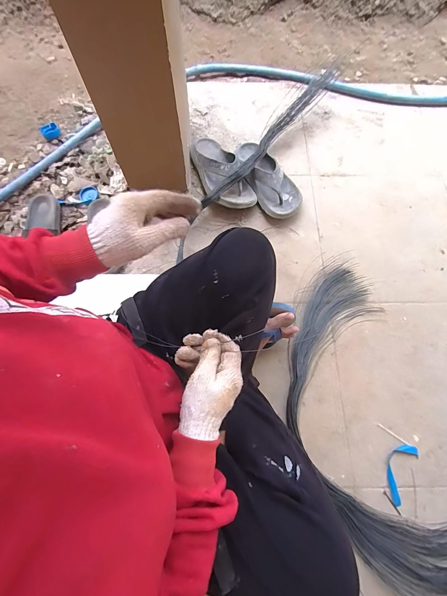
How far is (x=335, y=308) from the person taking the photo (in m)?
0.69

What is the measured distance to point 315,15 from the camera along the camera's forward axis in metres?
1.01

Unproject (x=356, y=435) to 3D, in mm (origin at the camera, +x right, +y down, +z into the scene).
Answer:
(281, 290, 589)

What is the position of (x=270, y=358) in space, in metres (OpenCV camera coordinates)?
(0.107, 0.138, 0.639)

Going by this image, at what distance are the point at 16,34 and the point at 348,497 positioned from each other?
6.028ft

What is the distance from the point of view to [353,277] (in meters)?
0.70

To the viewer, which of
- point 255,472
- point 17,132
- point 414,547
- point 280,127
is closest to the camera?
point 255,472

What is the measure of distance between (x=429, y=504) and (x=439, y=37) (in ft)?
4.88

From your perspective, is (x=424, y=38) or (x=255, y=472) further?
(x=424, y=38)

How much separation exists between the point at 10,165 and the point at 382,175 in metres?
1.16

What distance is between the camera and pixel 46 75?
1.02 metres

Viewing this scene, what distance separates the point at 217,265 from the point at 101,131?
78.4 centimetres

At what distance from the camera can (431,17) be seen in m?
1.03

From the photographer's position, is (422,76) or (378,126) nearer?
(378,126)

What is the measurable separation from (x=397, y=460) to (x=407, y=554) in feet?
0.49

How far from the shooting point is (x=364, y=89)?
92.6cm

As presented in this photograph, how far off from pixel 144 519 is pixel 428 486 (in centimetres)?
60.7

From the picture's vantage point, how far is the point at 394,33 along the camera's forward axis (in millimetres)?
1024

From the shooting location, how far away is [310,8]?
1012 millimetres

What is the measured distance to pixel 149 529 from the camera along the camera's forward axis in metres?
0.23

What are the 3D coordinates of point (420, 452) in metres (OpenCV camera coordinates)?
(0.407, 0.319, 0.576)

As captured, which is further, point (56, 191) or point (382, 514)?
point (56, 191)

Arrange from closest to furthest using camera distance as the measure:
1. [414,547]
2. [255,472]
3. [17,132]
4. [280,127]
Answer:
[255,472] < [414,547] < [280,127] < [17,132]
